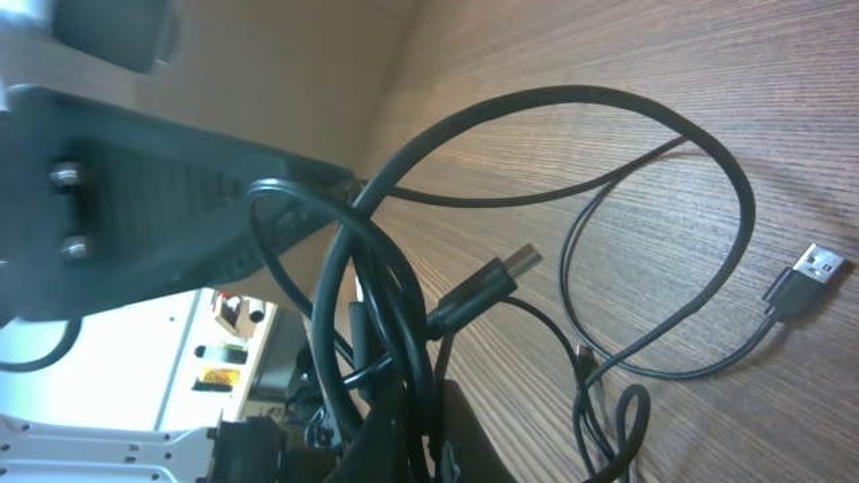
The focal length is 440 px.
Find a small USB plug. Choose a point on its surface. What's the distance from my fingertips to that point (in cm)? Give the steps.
Where the fingertips would meet: pixel (424, 399), depth ~ 9.5 cm
Small USB plug: pixel (792, 295), depth ~ 18.4 cm
Forward = object depth - fingertip depth = 18.4 - 9.5 = 8.9 cm
Right of the fingertips ~ 15.7 cm
Down from the fingertips ~ -1.1 cm
Total distance = sqrt(forward**2 + right**2 + down**2) = sqrt(8.9**2 + 15.7**2 + (-1.1)**2) = 18.1 cm
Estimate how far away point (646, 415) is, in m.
0.226
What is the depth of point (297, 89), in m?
0.861
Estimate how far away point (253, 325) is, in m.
2.107
